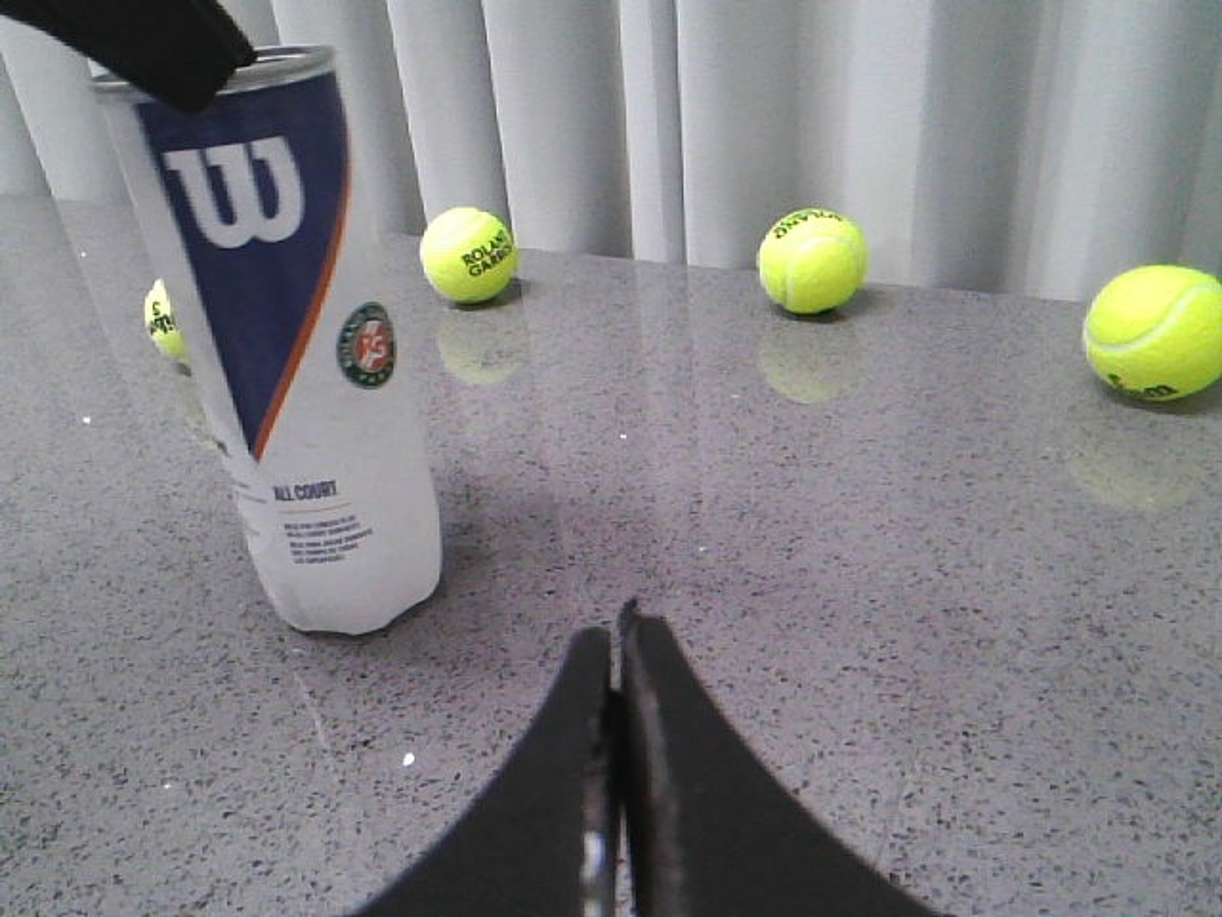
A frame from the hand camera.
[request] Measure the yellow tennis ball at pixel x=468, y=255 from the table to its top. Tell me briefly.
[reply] Its top is 0.061 meters up.
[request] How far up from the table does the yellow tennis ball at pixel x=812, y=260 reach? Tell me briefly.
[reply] Its top is 0.061 meters up.
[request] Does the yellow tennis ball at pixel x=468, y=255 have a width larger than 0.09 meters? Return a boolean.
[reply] false
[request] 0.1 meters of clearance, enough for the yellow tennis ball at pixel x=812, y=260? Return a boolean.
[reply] true
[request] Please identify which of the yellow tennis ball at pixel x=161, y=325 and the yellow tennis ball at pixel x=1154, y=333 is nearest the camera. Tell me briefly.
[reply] The yellow tennis ball at pixel x=1154, y=333 is the nearer one.
